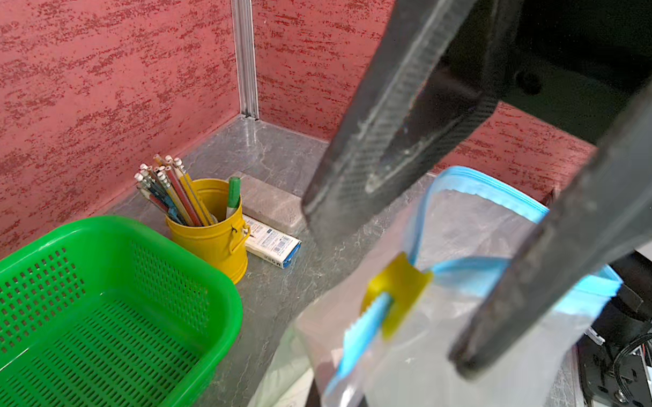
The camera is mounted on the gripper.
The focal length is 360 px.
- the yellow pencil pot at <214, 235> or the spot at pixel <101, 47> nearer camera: the yellow pencil pot at <214, 235>
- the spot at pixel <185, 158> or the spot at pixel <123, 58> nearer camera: the spot at pixel <123, 58>
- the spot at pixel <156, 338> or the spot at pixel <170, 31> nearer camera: the spot at pixel <156, 338>
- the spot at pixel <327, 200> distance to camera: 6.5 cm
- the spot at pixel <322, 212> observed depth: 6.6 cm
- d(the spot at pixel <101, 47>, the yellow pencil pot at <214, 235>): 34.5 cm
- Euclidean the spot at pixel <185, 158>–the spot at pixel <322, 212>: 73.2 cm
